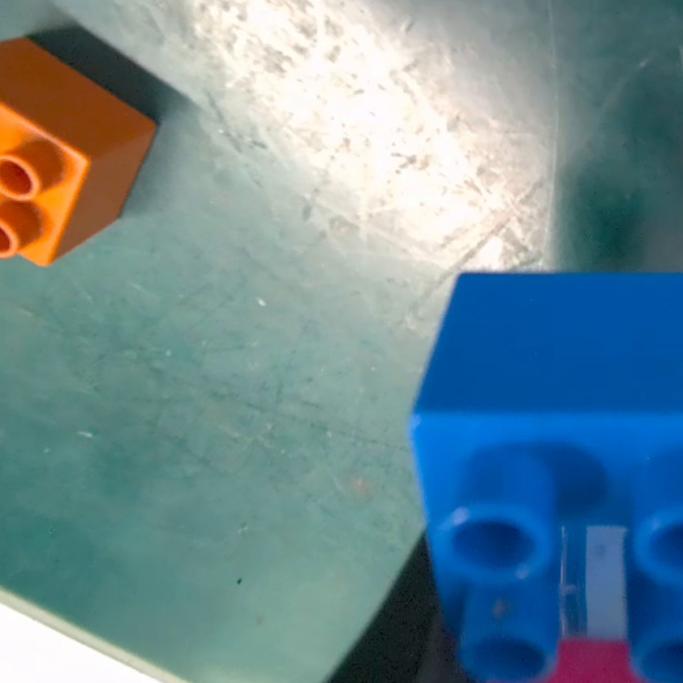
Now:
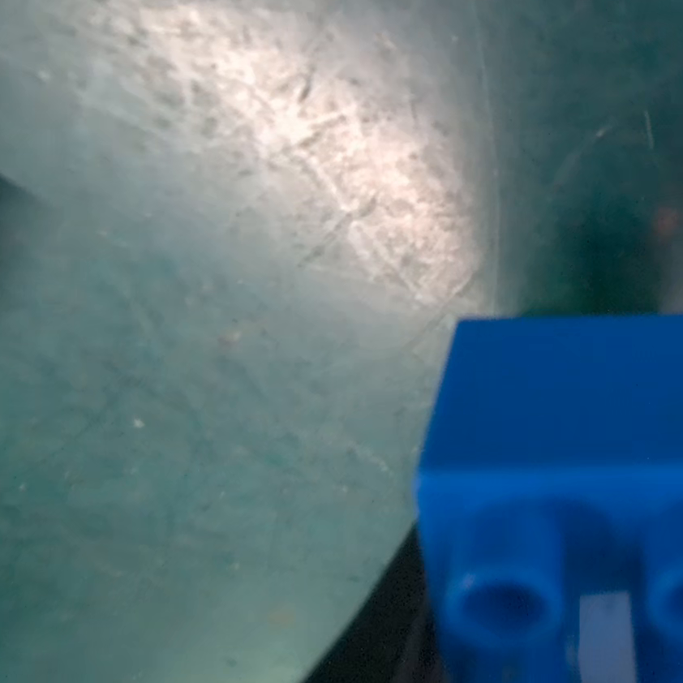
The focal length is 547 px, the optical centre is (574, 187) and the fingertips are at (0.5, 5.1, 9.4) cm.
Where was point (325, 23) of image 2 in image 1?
out of view
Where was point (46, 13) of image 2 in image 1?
out of view
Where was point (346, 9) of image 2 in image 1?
out of view
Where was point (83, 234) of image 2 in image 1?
[232, 141]
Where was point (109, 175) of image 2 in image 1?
[255, 92]
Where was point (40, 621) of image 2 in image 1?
[171, 473]
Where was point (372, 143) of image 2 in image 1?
[459, 69]
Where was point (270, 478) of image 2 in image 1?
[361, 357]
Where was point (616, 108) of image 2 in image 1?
[656, 42]
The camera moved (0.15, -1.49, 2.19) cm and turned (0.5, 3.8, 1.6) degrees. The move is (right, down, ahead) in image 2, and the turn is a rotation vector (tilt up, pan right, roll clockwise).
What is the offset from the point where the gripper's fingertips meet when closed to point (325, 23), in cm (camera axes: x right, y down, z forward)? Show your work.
In image 1: out of view, so can't triangulate
Estimated depth ~ 8.7 cm
Right of the camera ~ -4.0 cm
Down from the camera ~ -2.4 cm
Offset = (right, down, depth) - fingertips = (-4.0, -2.4, 8.7) - (0.5, 5.1, 9.4) = (-4.5, -7.5, -0.7) cm
Between the fingers? no
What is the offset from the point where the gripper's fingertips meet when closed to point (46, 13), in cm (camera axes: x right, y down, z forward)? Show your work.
In image 1: out of view, so can't triangulate
Estimated depth ~ 8.5 cm
Right of the camera ~ -8.3 cm
Down from the camera ~ -2.5 cm
Offset = (right, down, depth) - fingertips = (-8.3, -2.5, 8.5) - (0.5, 5.1, 9.4) = (-8.8, -7.6, -0.9) cm
Between the fingers? no
